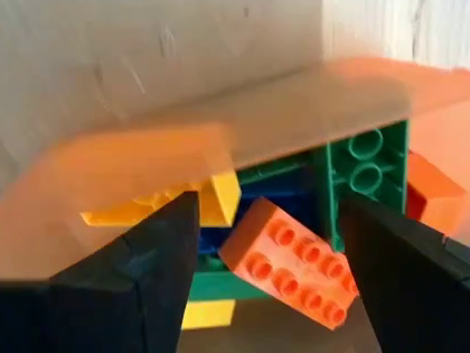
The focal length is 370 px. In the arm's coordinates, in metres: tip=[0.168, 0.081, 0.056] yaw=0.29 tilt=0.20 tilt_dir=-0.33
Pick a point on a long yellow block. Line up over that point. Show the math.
Long yellow block: at (218, 192)
Going straight down, the gripper lands at: (235, 125)
Offset right in the picture ≈ -0.014 m
Offset up in the picture ≈ -0.003 m
Picture right, in the arm's axes = (cos(yaw), sin(yaw)) = (cos(0.29), sin(0.29)) = (0.958, 0.286)
Picture up, in the arm's axes = (-sin(yaw), cos(yaw)) = (-0.286, 0.958)
Move = offset right × picture right + offset up × picture up = -0.014 × (0.958, 0.286) + (-0.003) × (-0.286, 0.958) = (-0.013, -0.007) m
Target = tip + move = (0.168, 0.081) + (-0.013, -0.007) = (0.155, 0.074) m
Distance to move = √((-0.013)² + (-0.007)²) = 0.015 m
Already lined up (within 0.02 m)? 0.015 < 0.02, so yes
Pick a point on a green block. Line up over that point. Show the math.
Green block: at (360, 163)
Going straight down, the gripper lands at: (235, 125)
Offset right in the picture ≈ 0.041 m
Offset up in the picture ≈ 0.000 m
Picture right, in the arm's axes = (cos(yaw), sin(yaw)) = (cos(0.29), sin(0.29)) = (0.958, 0.286)
Picture up, in the arm's axes = (-sin(yaw), cos(yaw)) = (-0.286, 0.958)
Move = offset right × picture right + offset up × picture up = 0.041 × (0.958, 0.286) + 0.000 × (-0.286, 0.958) = (0.039, 0.012) m
Target = tip + move = (0.168, 0.081) + (0.039, 0.012) = (0.207, 0.093) m
Distance to move = √(0.039² + 0.012²) = 0.041 m
Already lined up (within 0.02 m)? 0.041 ≥ 0.02, so no
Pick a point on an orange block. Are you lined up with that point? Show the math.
Orange block: at (275, 253)
Going straight down, the gripper lands at: (235, 125)
Offset right in the picture ≈ 0.010 m
Offset up in the picture ≈ -0.037 m
Picture right, in the arm's axes = (cos(yaw), sin(yaw)) = (cos(0.29), sin(0.29)) = (0.958, 0.286)
Picture up, in the arm's axes = (-sin(yaw), cos(yaw)) = (-0.286, 0.958)
Move = offset right × picture right + offset up × picture up = 0.010 × (0.958, 0.286) + (-0.037) × (-0.286, 0.958) = (0.020, -0.033) m
Target = tip + move = (0.168, 0.081) + (0.020, -0.033) = (0.188, 0.048) m
Distance to move = √(0.020² + (-0.033)²) = 0.039 m
Lined up (within 0.02 m)? 0.039 ≥ 0.02, so no
